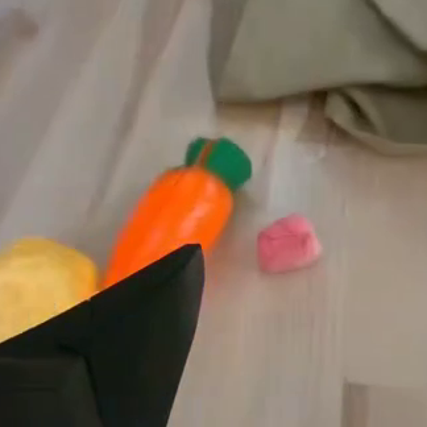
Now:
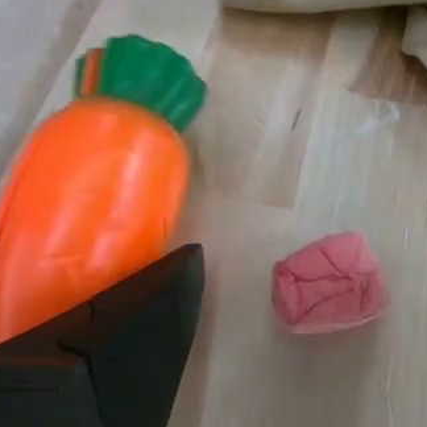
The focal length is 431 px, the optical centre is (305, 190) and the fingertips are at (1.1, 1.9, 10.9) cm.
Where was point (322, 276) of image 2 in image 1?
[282, 235]
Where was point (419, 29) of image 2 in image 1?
[334, 103]
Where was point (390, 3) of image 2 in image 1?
[314, 90]
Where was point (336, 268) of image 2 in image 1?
[289, 231]
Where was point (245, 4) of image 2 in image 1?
[230, 99]
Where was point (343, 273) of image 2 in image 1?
[293, 233]
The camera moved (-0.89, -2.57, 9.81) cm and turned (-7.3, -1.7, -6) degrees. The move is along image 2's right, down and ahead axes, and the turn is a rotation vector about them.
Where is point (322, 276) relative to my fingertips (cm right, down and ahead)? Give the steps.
Same point in image 1: (282, 235)
Lens distortion: small
With the camera's turn undone = (282, 235) rotated by (7.3, 1.7, 6) degrees = (293, 178)
Shift in y = 178 − 276 = -98 px
Pixels from centre = 178 − 190 = -12 px
Depth = (focal length × move down − pixels from centre × move ahead) / shift = (431 × (-2.57) − (-12) × 9.81) / (-98) = (-1107.67 − (-117.72)) / (-98) = -989.95 / (-98) = 10.1 cm
Right of the camera = (x − centre x) × depth / focal length = (322 − 305) × 10.1 / 431 = 0.4 cm
Down from the camera = (y − centre y) × depth / focal length = (276 − 190) × 10.1 / 431 = 2.0 cm
From the fingertips = (right, down, depth) − fingertips = (0.4, 2.0, 10.1) − (1.1, 1.9, 10.9) = (-0.7, 0.1, -0.8) cm
If I closed now, would that point be between the fingertips? yes
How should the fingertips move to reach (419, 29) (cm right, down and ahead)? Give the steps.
Same point in image 1: (334, 103)
Lens distortion: small
With the camera's turn undone = (334, 103) rotated by (7.3, 1.7, 6) degrees = (360, 48)
Shift in x = 360 − 419 = -59 px
Pixels from centre = 360 − 305 = 55 px
Depth = (focal length × move right − pixels from centre × move ahead) / shift = (431 × (-0.89) − 55 × 9.81) / (-59) = (-383.59 − 539.55) / (-59) = -923.14 / (-59) = 15.6 cm
Right of the camera = (x − centre x) × depth / focal length = (419 − 305) × 15.6 / 431 = 4.1 cm
Down from the camera = (y − centre y) × depth / focal length = (29 − 190) × 15.6 / 431 = -5.8 cm
From the fingertips = (right, down, depth) − fingertips = (4.1, -5.8, 15.6) − (1.1, 1.9, 10.9) = (3.0, -7.7, 4.7) cm
If I closed now, would that point be between the fingertips? no
